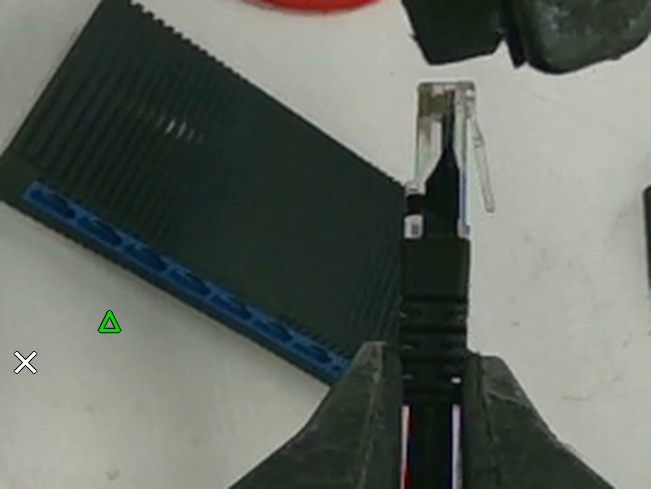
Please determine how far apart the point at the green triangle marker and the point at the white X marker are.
1.1 inches.
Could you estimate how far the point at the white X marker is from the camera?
11.6 inches.
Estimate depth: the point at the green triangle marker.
12.2 inches.
